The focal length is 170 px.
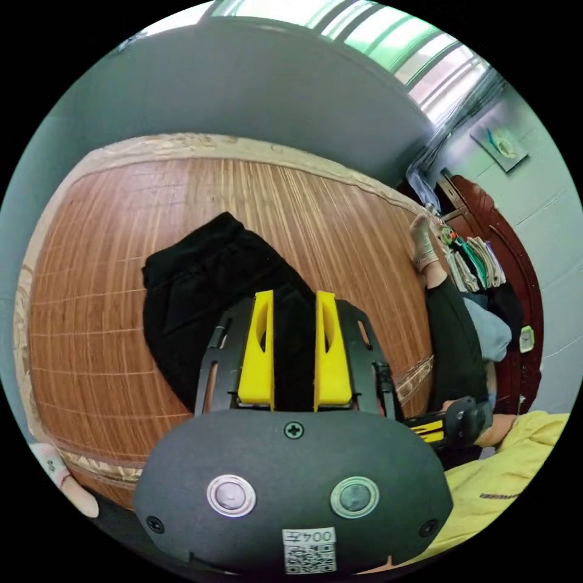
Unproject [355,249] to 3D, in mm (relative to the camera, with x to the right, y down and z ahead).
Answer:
(186, -139, 477)

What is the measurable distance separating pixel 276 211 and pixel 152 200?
1.044 feet

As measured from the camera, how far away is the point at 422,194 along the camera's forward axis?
1222mm

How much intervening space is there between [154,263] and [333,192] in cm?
59.8

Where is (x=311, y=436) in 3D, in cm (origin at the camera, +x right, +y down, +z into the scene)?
(0.6, 4.4, 4.4)

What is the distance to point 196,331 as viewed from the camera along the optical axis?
0.221 metres

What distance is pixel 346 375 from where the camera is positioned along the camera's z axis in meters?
0.069

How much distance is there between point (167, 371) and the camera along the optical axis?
19.3 cm

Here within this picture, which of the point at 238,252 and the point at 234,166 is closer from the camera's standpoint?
the point at 238,252

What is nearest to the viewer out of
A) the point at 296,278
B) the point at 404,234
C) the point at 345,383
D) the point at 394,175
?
the point at 345,383

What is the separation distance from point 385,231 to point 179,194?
0.710 meters

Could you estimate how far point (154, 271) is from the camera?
0.211 metres

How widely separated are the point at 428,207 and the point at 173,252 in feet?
5.965

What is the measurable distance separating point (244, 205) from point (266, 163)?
0.812ft

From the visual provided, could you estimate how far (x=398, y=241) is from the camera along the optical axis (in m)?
0.625

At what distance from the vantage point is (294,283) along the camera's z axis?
0.321m

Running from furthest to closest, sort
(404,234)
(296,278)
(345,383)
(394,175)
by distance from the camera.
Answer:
1. (394,175)
2. (404,234)
3. (296,278)
4. (345,383)

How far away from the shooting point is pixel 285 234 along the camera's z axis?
1.294 ft

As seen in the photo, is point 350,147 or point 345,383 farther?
point 350,147

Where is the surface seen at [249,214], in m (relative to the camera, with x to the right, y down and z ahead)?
(-0.102, -0.198, 0.375)

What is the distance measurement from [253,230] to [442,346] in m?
0.702

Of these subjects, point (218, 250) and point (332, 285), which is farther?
point (332, 285)

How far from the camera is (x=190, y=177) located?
34.7cm
